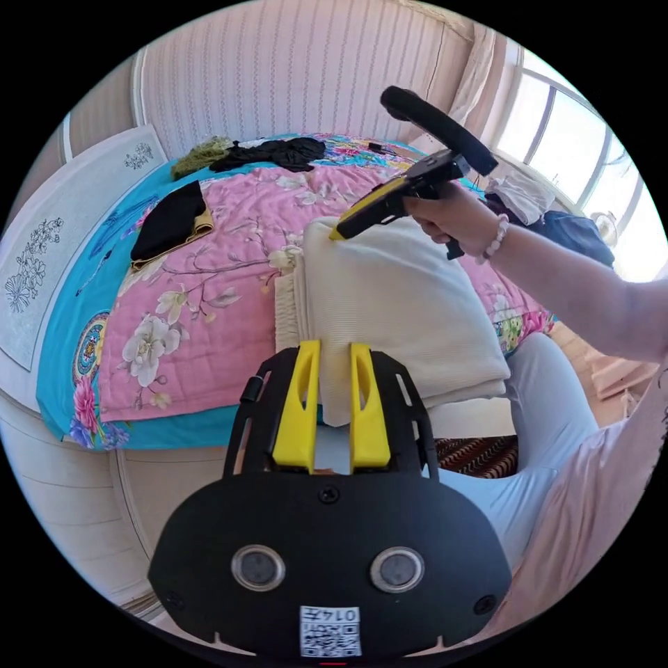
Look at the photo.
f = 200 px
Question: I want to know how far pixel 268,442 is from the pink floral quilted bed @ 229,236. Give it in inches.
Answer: Around 17.4 in, point to point.

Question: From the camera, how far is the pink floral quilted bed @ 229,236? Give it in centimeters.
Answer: 35.5 cm.

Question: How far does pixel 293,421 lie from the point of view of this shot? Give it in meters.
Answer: Roughly 0.072 m from the viewpoint.

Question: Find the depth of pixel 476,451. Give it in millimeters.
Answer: Somewhere near 367 mm.

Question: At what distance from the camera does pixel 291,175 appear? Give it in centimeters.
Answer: I'd say 54.0 cm.

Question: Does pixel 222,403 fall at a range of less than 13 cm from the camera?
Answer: No

